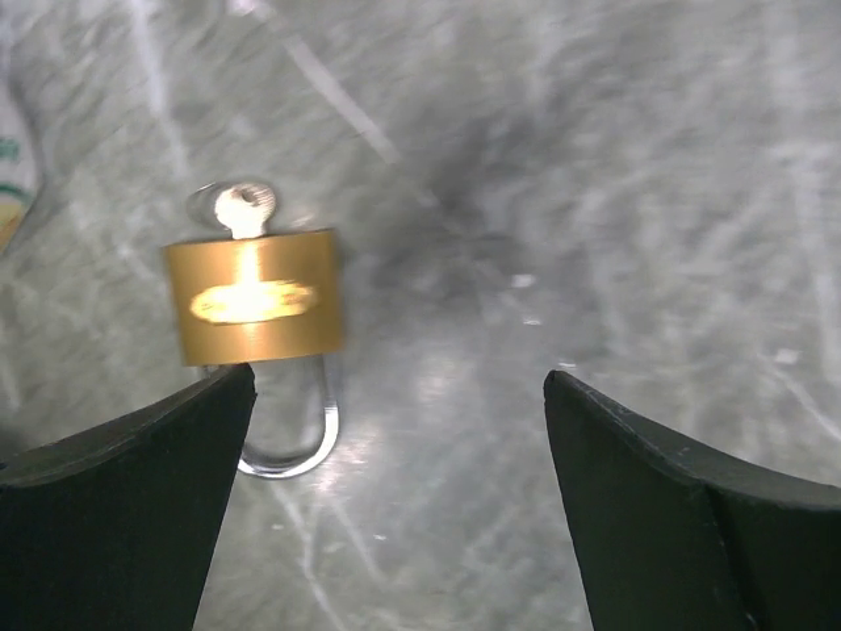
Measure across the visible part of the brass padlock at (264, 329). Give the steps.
Physical size ≈ 6.6 cm
Opposite edges: (180, 338), (342, 322)
Apparent size = sqrt((342 - 180)^2 + (338 - 322)^2) = 163 px
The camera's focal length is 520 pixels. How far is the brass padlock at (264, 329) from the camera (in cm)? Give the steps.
Depth = focal length * physical size / apparent size = 520 * 6.6 / 163 = 21.1 cm
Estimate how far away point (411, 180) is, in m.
0.219
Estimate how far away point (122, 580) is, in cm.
8.5
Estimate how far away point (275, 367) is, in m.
0.231
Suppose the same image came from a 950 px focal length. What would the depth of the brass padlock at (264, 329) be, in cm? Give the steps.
Depth = focal length * physical size / apparent size = 950 * 6.6 / 163 = 38.5 cm
